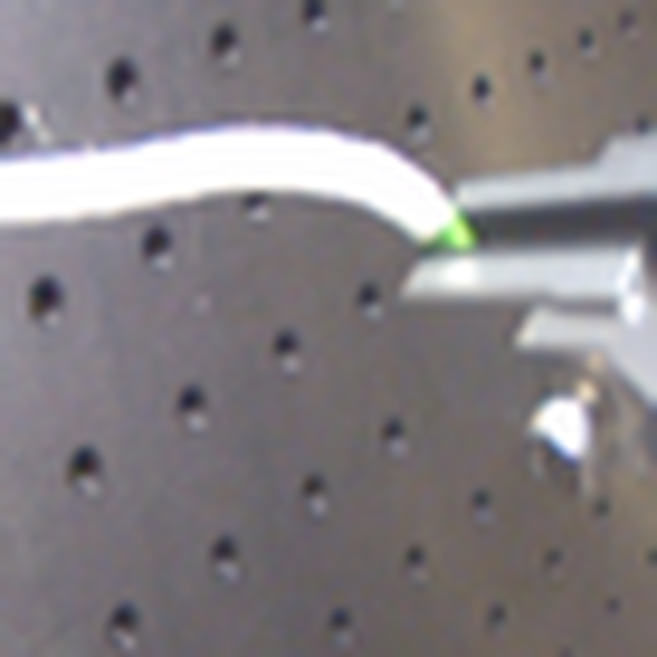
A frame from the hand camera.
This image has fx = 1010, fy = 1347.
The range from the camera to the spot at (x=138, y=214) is 19 cm.
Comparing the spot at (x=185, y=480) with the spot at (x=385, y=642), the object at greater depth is the spot at (x=385, y=642).
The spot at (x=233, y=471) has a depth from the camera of 20 cm.
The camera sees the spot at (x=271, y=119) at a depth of 21 cm.
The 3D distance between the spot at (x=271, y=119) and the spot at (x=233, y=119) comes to 1 cm.
